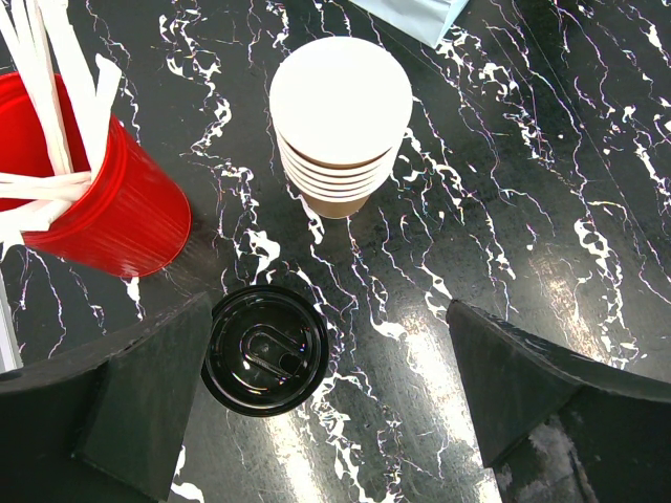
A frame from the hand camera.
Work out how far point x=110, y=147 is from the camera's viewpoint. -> 24.6 cm
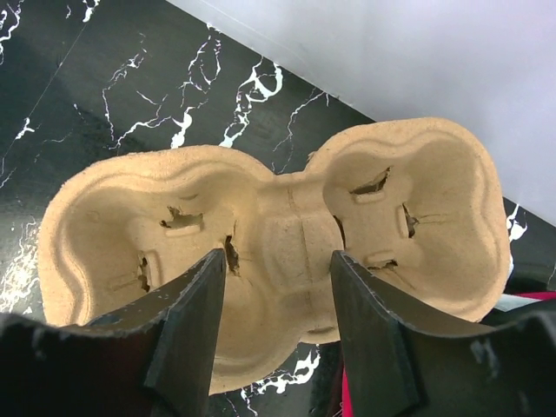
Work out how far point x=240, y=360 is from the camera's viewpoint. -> 14.1 cm
